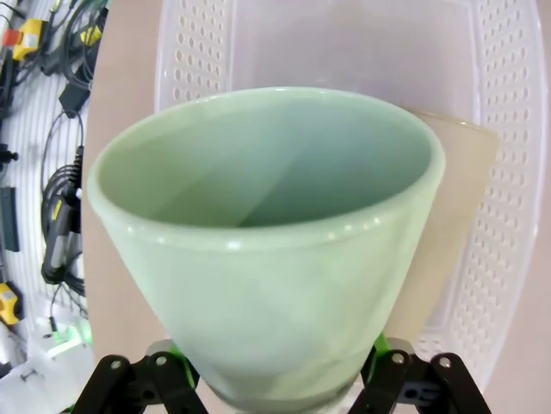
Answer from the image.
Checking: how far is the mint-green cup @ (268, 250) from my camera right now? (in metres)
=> Roughly 0.047 m.
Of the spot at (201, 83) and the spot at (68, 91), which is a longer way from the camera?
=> The spot at (68, 91).
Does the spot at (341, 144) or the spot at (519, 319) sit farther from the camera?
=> The spot at (519, 319).
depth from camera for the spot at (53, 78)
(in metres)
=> Roughly 0.458 m.
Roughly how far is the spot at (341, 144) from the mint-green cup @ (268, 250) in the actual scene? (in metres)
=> Roughly 0.072 m.
